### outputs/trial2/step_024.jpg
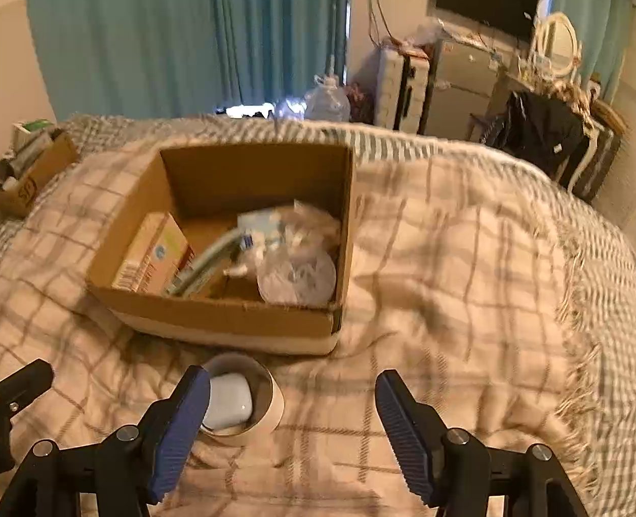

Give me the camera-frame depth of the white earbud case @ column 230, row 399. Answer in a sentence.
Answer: The distance between the camera and the white earbud case @ column 230, row 399 comes out to 24.3 centimeters.
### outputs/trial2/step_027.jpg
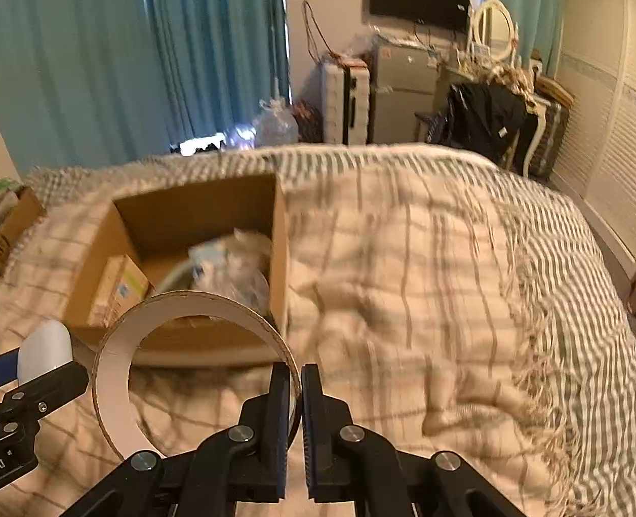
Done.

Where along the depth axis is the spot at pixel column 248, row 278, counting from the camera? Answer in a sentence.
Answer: The estimated depth of the spot at pixel column 248, row 278 from the camera is 30.6 centimeters.
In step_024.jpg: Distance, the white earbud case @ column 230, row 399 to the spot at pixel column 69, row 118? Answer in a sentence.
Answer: The straight-line distance between the white earbud case @ column 230, row 399 and the spot at pixel column 69, row 118 is 93.4 centimeters.
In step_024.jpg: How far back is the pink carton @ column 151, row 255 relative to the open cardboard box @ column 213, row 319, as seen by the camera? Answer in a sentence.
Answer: Depth-wise, the pink carton @ column 151, row 255 exceeds the open cardboard box @ column 213, row 319 by 5.5 centimeters.
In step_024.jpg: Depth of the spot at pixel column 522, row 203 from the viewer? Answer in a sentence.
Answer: The camera sees the spot at pixel column 522, row 203 at a depth of 39.1 centimeters.
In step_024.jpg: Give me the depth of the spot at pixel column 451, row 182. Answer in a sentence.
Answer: Looking through the camera, the spot at pixel column 451, row 182 is about 39.5 centimeters away.
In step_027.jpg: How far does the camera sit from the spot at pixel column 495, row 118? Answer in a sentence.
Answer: The spot at pixel column 495, row 118 is at a depth of 112.8 centimeters.
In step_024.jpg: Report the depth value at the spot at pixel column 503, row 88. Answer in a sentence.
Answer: The distance from the camera to the spot at pixel column 503, row 88 is 165.4 centimeters.
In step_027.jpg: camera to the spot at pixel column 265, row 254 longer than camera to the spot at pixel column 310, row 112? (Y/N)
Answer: N
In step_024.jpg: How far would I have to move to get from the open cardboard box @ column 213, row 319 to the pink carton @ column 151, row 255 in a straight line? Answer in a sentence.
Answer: From the open cardboard box @ column 213, row 319 to the pink carton @ column 151, row 255 it is 11.2 centimeters.
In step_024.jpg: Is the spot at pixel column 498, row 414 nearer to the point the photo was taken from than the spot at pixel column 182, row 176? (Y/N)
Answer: Y
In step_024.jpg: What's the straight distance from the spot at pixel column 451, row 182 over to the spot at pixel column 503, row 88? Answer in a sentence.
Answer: The spot at pixel column 451, row 182 and the spot at pixel column 503, row 88 sit about 200.9 centimeters from each other.
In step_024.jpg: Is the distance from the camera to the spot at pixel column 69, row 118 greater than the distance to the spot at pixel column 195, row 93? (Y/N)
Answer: N
